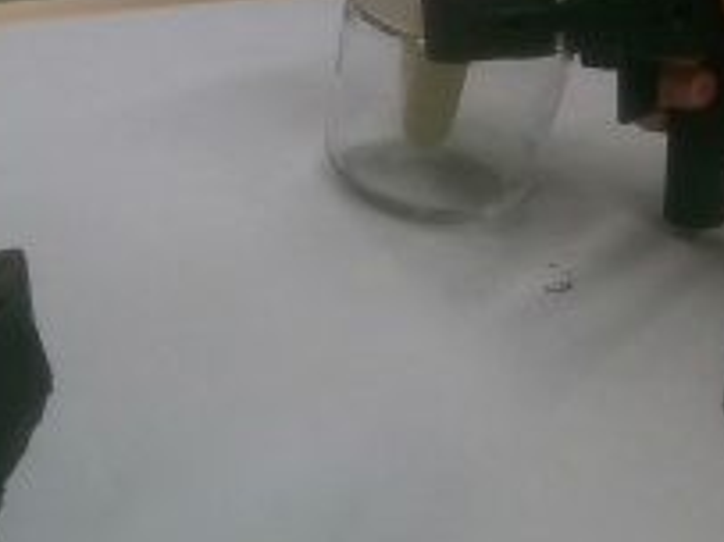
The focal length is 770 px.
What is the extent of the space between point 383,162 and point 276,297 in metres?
0.072

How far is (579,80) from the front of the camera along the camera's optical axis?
1.496 ft

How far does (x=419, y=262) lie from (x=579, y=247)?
67 millimetres

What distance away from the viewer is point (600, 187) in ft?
1.112

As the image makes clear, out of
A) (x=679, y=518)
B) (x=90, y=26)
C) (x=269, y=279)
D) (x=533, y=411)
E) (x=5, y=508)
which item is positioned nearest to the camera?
(x=5, y=508)

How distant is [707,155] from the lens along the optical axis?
286 mm

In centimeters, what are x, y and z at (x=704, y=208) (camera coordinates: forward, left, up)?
(29.8, -12.7, 2.4)

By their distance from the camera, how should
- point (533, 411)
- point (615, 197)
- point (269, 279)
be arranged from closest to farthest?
point (533, 411) → point (269, 279) → point (615, 197)

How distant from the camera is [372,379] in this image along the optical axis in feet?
0.705

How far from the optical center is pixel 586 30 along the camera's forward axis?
0.750 feet

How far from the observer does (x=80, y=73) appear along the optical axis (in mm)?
352

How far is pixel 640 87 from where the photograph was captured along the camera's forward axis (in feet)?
0.844

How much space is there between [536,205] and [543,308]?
0.236ft

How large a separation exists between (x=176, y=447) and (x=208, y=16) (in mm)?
334

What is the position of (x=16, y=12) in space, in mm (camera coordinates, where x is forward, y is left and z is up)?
(470, 222, 165)

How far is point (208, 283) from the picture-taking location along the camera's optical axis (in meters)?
0.237

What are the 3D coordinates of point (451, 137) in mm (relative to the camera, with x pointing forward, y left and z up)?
(268, -30, 46)

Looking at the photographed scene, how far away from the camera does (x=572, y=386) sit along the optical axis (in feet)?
0.746

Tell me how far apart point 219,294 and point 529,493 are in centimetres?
10.4

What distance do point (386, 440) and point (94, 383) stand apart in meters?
0.076

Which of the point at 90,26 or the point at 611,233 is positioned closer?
the point at 611,233

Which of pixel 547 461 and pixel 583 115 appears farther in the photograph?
pixel 583 115

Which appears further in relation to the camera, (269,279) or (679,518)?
(269,279)
